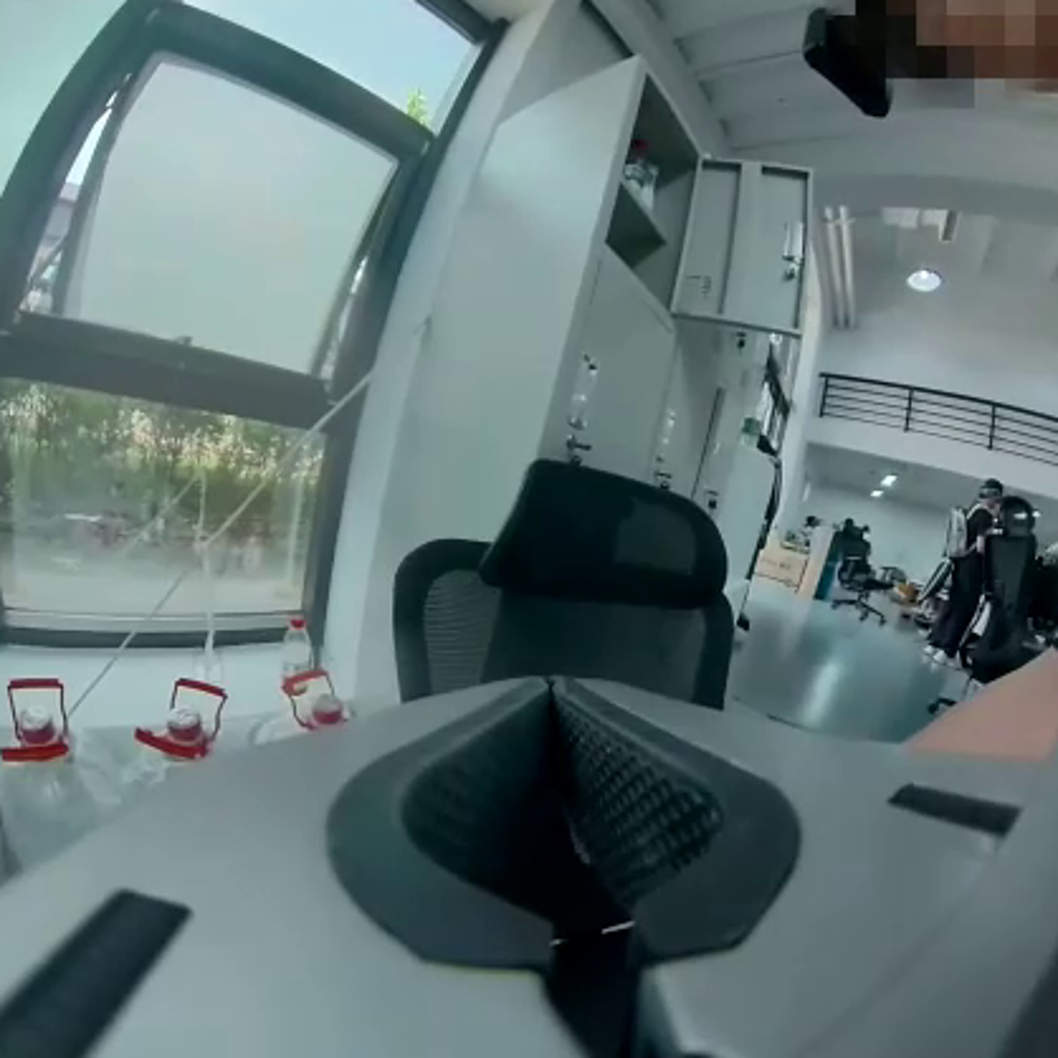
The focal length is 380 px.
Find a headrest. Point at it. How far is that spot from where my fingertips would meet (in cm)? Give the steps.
Where the fingertips would meet: pixel (576, 668), depth ≈ 11.0 cm
Headrest: pixel (585, 537), depth ≈ 48.7 cm
Ahead = object depth - fingertip depth = 48.7 - 11.0 = 37.7 cm
Right of the fingertips ≈ 3.7 cm
Down from the fingertips ≈ 0.6 cm
Straight-line distance = √(ahead² + right² + down²) = √(37.7² + 3.7² + 0.6²) = 37.9 cm
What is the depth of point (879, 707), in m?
1.682
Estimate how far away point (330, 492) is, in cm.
98.6
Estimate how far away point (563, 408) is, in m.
0.542
